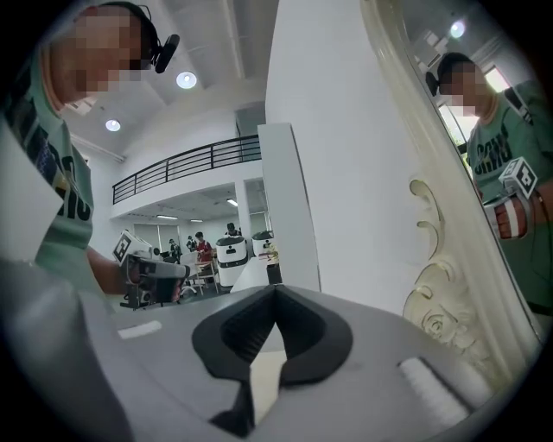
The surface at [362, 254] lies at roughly 0.36 m from the camera.
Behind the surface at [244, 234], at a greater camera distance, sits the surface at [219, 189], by 0.64 m.
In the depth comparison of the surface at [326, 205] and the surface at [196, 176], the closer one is the surface at [326, 205].
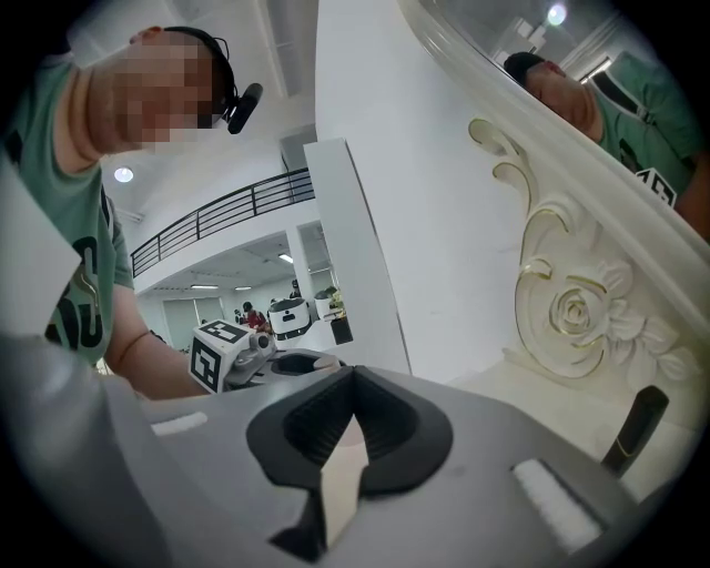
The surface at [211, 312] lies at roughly 5.38 m from the camera.
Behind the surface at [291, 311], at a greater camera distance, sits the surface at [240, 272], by 2.43 m.
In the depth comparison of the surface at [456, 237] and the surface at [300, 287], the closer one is the surface at [456, 237].
